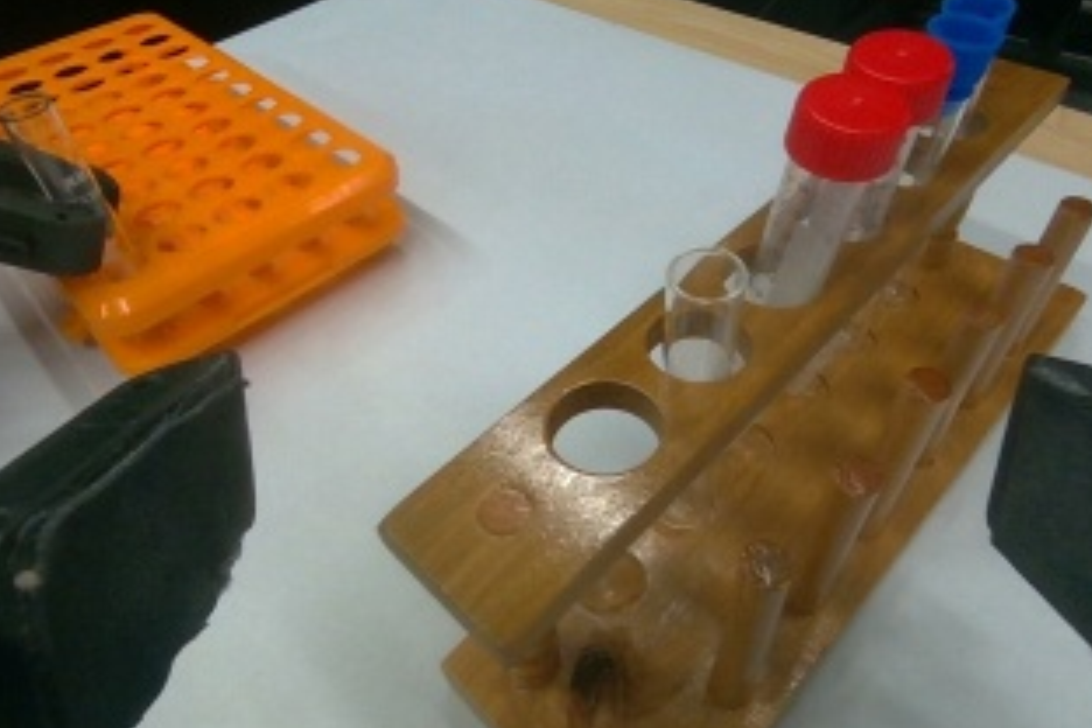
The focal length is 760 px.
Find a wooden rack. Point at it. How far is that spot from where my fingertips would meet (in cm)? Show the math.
Where the fingertips would meet: pixel (601, 383), depth ≈ 11.2 cm
Wooden rack: pixel (631, 656), depth ≈ 18.7 cm
Forward = object depth − fingertip depth = 18.7 − 11.2 = 7.5 cm
Right of the fingertips ≈ 1.4 cm
Down from the fingertips ≈ 7.2 cm
Total distance = √(forward² + right² + down²) = √(7.5² + 1.4² + 7.2²) = 10.5 cm
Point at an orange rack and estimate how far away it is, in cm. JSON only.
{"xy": [260, 208], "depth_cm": 28.3}
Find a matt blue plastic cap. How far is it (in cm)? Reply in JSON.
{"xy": [971, 36], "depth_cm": 17.7}
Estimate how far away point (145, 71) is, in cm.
37.0
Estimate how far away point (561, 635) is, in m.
0.193
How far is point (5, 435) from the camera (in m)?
0.274
